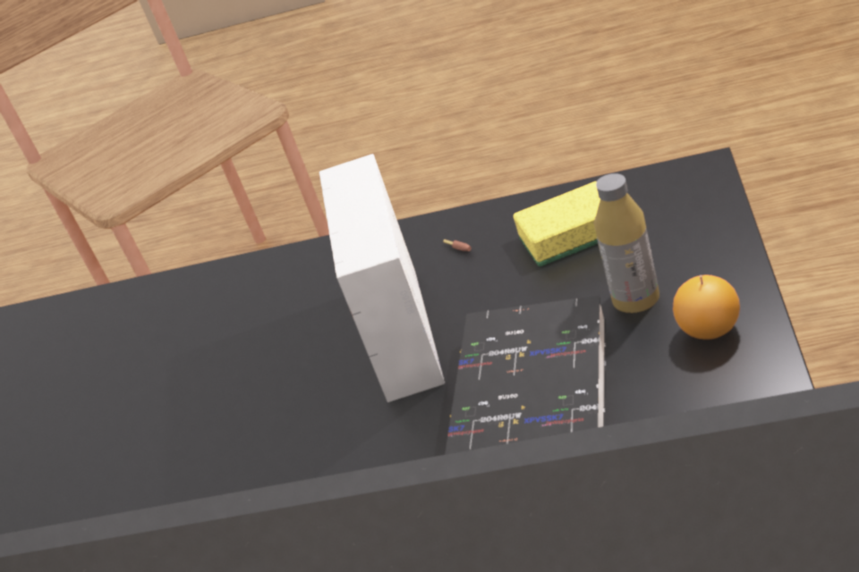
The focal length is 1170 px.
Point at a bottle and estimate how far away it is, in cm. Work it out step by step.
Location: (625, 247)
Endpoints: (600, 248), (647, 237)
Size in the image = sqrt((647 - 600)^2 + (248 - 237)^2) = 48 px
Actual size: about 4.9 cm
Depth = focal length * actual size / size in the image = 1170 * 4.9 / 48 = 119.4 cm
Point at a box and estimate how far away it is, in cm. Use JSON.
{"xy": [379, 279], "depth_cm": 114.4}
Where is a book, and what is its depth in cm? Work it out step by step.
Location: (529, 374)
Endpoints: (456, 384), (605, 363)
Size in the image = sqrt((605 - 456)^2 + (384 - 363)^2) = 150 px
Actual size: about 15.0 cm
Depth = focal length * actual size / size in the image = 1170 * 15.0 / 150 = 117.0 cm
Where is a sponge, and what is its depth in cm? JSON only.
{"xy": [559, 225], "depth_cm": 133.8}
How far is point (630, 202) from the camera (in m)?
1.177
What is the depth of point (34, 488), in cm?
128.2
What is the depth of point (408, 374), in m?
1.215
